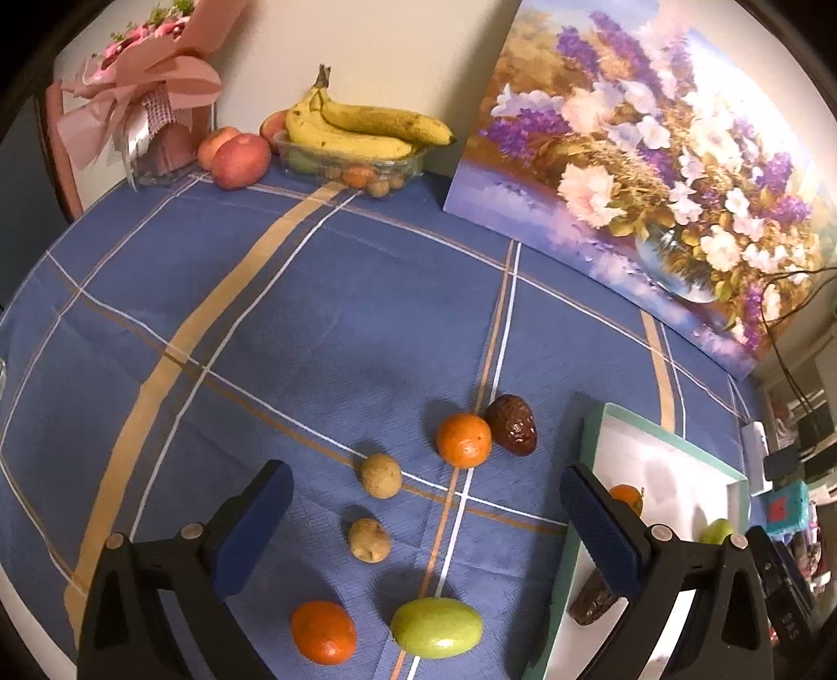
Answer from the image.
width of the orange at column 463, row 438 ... 3.4 centimetres
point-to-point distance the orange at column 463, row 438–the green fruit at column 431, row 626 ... 11.2 centimetres
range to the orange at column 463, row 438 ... 18.9 centimetres
